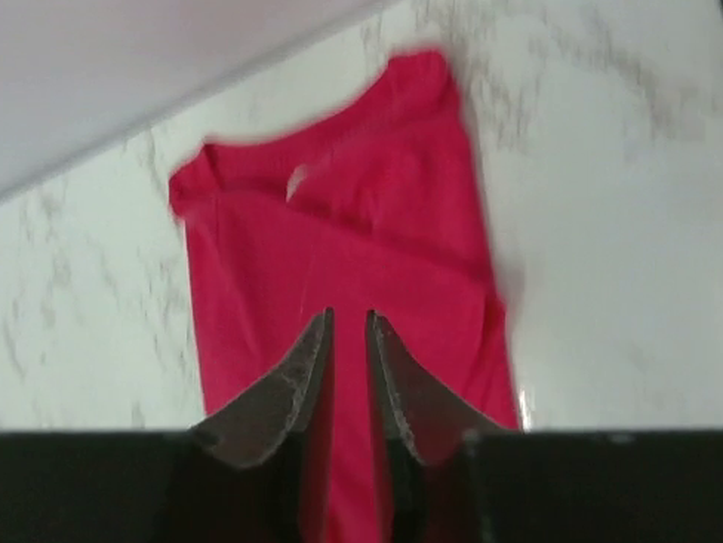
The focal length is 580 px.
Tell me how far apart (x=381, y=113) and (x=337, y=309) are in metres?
0.117

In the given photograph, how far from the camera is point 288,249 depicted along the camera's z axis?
366 millimetres

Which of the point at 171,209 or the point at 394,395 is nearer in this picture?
the point at 394,395

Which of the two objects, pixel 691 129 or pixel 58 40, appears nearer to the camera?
pixel 691 129

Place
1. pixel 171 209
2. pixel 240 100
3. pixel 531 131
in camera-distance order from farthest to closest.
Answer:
pixel 171 209, pixel 240 100, pixel 531 131

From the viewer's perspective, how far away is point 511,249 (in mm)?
293

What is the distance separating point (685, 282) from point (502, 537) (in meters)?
0.253

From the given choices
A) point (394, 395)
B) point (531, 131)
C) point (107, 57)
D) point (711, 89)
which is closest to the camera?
point (394, 395)

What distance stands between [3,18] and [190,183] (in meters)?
0.158

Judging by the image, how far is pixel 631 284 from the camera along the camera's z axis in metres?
0.261

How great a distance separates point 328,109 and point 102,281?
26.9cm

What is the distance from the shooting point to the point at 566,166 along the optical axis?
0.277 metres

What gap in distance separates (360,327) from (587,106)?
0.167 metres

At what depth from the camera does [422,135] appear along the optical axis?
31.4 centimetres

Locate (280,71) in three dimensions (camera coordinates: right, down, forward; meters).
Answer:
(-0.054, -0.133, 0.381)

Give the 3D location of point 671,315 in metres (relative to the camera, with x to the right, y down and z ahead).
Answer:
(0.134, 0.019, 0.252)

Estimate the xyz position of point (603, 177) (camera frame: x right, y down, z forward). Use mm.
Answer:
(113, -44, 268)

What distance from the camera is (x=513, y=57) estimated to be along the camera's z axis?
0.956ft

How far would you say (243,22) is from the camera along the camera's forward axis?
0.329 metres

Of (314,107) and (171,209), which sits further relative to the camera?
(171,209)

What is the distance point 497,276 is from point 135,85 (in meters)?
0.274

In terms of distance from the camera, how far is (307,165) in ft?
1.194

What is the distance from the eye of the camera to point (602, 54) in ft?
0.875
